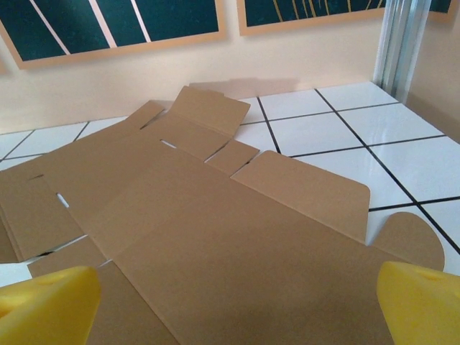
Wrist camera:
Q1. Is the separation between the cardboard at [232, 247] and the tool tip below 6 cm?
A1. No.

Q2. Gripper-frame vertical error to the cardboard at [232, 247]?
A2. Down by 8.7 cm.

